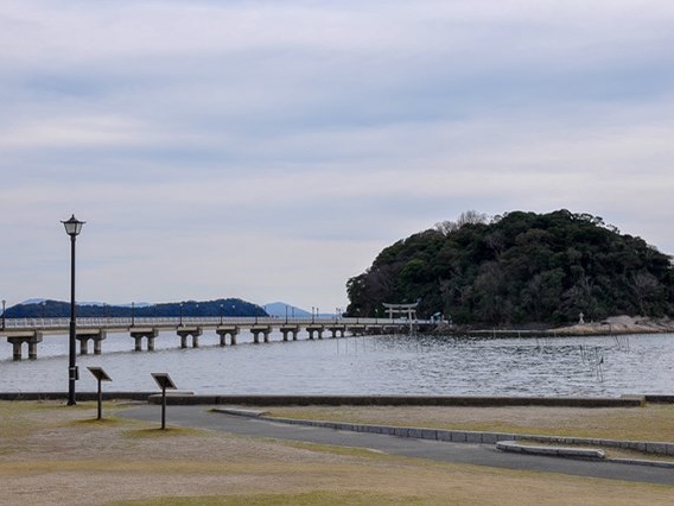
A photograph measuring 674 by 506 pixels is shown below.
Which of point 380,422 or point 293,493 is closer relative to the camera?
point 293,493

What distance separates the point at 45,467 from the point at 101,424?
20.3ft

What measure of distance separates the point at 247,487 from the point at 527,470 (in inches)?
183

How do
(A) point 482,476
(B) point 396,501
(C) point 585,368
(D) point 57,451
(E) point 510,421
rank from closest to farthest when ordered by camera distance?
(B) point 396,501 → (A) point 482,476 → (D) point 57,451 → (E) point 510,421 → (C) point 585,368

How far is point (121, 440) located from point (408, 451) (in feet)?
17.1

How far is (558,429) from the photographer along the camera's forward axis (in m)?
19.5

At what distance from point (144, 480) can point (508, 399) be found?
1312 cm

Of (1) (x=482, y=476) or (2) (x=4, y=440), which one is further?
(2) (x=4, y=440)

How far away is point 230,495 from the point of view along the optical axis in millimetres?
11834

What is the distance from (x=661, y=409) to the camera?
2280 centimetres

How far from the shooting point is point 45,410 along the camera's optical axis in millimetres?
24366

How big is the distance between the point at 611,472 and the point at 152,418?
11.0 metres

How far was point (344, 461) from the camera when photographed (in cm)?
1567

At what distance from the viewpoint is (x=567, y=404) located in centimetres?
2415

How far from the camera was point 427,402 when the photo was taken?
2494 cm

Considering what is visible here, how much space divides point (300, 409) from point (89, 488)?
12.2 meters

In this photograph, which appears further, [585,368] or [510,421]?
[585,368]

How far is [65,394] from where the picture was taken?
92.5 ft

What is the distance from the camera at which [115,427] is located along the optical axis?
2044 centimetres

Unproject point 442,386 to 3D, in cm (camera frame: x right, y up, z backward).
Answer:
(534, -680, -5218)

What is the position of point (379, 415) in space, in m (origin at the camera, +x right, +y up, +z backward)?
(0.93, -3.57, -22.59)

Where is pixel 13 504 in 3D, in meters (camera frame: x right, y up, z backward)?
(-3.61, -2.80, -11.37)

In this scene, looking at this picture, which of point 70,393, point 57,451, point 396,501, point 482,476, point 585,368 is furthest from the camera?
point 585,368
